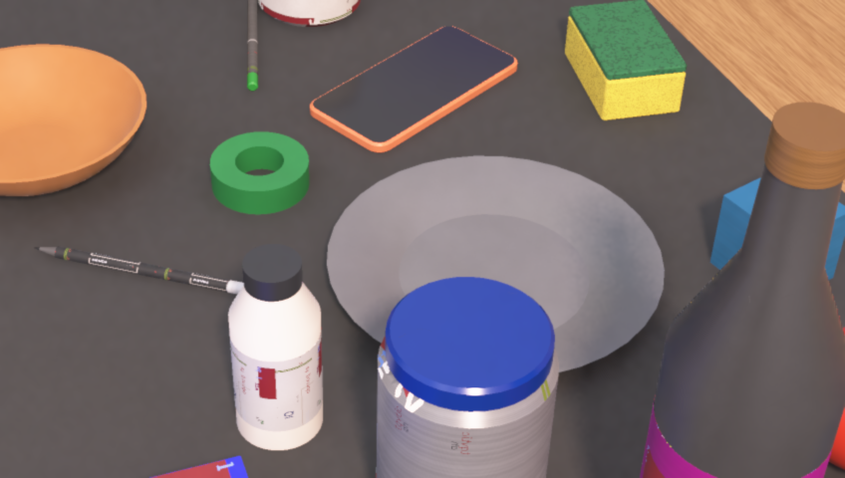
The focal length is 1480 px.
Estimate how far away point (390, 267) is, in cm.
90.8
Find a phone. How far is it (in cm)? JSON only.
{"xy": [413, 89], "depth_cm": 105.3}
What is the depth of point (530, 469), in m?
0.700
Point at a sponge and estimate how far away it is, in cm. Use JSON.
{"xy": [625, 60], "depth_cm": 103.0}
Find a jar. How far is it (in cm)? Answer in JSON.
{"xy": [465, 383], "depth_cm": 65.5}
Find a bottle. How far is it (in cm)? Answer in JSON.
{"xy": [276, 351], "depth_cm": 75.2}
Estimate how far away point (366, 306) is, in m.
0.869
